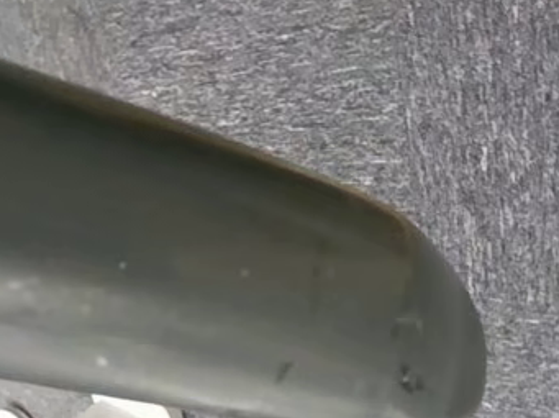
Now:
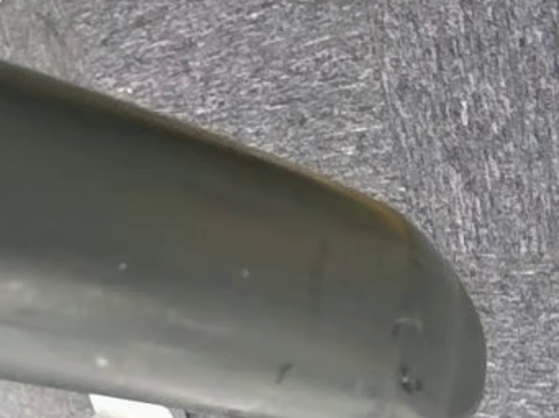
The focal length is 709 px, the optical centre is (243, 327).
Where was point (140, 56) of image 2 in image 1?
[167, 62]
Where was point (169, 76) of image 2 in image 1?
[195, 85]
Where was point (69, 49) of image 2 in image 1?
[98, 46]
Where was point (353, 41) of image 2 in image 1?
[380, 75]
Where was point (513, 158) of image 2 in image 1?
[529, 208]
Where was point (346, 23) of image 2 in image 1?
[375, 56]
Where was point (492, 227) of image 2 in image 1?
[501, 272]
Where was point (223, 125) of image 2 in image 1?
[244, 140]
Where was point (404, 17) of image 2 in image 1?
[433, 57]
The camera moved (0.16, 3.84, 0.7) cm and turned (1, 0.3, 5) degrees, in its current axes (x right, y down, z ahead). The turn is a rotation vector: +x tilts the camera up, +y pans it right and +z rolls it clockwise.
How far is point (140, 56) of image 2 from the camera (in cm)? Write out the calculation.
Same point in image 1: (167, 62)
Lens distortion: small
Corrected for the turn = (167, 62) rotated by (-1, -0.3, -5) degrees = (142, 84)
Shift in y = 84 - 56 = 28 px
Pixels from centre = 84 - 327 = -243 px
Depth = (focal length · move down - pixels from centre · move ahead) / shift = (709 · 3.84 - (-243) · 0.7) / 28 = (2722.56 - (-170.1)) / 28 = 2892.66 / 28 = 103.3 cm
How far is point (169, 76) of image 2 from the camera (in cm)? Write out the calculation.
Same point in image 1: (195, 85)
Lens distortion: small
Corrected for the turn = (195, 85) rotated by (-1, -0.3, -5) degrees = (171, 104)
Shift in y = 104 - 76 = 28 px
Pixels from centre = 104 - 327 = -223 px
Depth = (focal length · move down - pixels from centre · move ahead) / shift = (709 · 3.84 - (-223) · 0.7) / 28 = (2722.56 - (-156.1)) / 28 = 2878.66 / 28 = 102.8 cm
